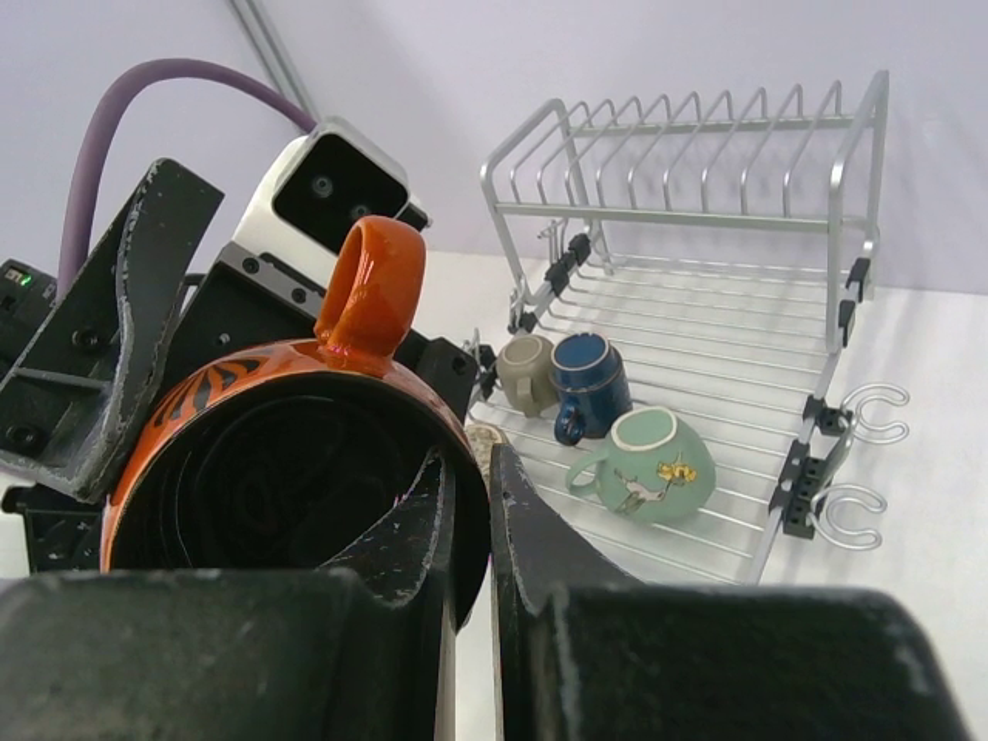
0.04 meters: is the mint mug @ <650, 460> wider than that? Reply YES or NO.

YES

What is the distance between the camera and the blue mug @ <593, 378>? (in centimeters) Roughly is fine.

50 centimeters

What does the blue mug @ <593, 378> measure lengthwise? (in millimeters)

95 millimeters

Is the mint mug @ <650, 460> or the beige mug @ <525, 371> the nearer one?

the mint mug

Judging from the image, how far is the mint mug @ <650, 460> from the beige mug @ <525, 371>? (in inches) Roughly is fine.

6 inches

